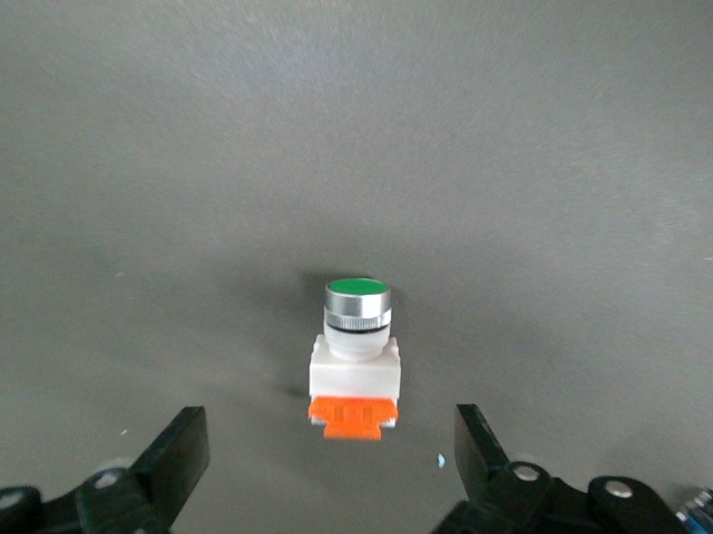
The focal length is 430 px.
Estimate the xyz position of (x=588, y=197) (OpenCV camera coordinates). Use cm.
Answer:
(9.5, -3.1, 17.8)

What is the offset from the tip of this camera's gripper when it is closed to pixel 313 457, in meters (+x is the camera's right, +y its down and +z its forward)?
(-0.013, 0.031, 0.051)

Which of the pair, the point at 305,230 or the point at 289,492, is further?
the point at 289,492

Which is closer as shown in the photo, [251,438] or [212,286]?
[212,286]

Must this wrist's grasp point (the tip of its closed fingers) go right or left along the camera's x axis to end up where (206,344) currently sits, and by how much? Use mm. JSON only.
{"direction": "left", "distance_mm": 60}

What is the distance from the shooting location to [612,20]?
6.30 inches

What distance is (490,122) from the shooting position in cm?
17.1

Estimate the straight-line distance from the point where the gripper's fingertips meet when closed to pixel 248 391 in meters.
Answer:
0.059

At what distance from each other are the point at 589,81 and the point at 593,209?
50mm

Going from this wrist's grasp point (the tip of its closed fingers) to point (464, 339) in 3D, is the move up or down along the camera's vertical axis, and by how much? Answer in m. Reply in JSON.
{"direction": "up", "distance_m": 0.031}

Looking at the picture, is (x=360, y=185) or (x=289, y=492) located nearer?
(x=360, y=185)

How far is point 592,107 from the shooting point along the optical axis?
0.169 meters

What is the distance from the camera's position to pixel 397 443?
0.213 metres

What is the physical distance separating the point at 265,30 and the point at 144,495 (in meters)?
0.157

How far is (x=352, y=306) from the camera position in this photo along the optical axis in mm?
165

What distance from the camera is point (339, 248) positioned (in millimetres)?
186

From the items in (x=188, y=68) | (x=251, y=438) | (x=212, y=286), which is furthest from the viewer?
(x=251, y=438)

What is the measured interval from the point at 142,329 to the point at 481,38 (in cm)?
18.9

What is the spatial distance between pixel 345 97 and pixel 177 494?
14.9cm

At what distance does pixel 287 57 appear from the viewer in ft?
0.540

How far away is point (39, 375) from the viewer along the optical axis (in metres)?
0.203

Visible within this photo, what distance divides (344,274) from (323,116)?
0.216ft

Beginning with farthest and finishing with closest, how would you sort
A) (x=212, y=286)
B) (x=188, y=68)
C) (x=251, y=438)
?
(x=251, y=438), (x=212, y=286), (x=188, y=68)

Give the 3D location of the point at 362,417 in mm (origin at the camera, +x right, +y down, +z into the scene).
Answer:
(1, 59, 174)

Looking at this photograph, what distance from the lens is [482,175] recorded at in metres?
0.176

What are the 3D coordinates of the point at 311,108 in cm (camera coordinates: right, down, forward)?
(-1.9, -6.5, 17.0)

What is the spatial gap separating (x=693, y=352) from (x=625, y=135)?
0.350 feet
